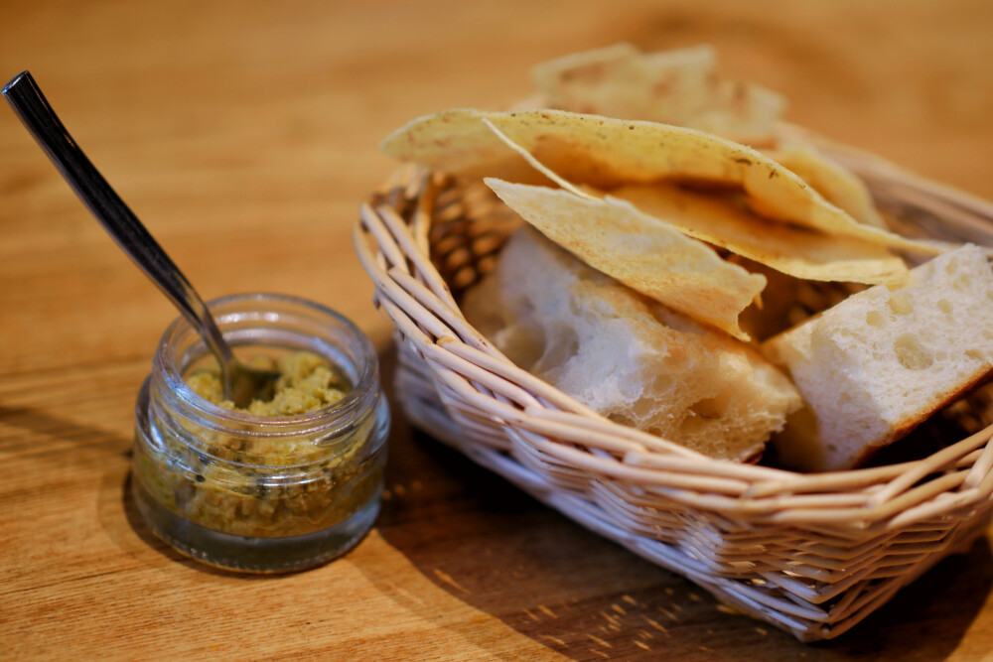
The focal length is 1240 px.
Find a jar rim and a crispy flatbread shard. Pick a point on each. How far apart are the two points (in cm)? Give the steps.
Jar rim: at (275, 421), depth ≈ 28.3 cm
Crispy flatbread shard: at (623, 162), depth ≈ 31.7 cm
Offset across the image ≈ 10.5 cm
Depth offset = 31.7 − 28.3 = 3.4 cm
Straight-line distance = √(offset across the image² + depth offset²) = √(10.5² + 3.4²) = 11.0 cm
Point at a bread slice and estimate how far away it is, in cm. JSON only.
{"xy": [629, 352], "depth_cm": 28.5}
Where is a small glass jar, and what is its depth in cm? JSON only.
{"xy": [260, 457], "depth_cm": 28.4}
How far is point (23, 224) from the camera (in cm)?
38.7
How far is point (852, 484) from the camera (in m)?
0.257
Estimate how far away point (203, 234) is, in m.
0.397
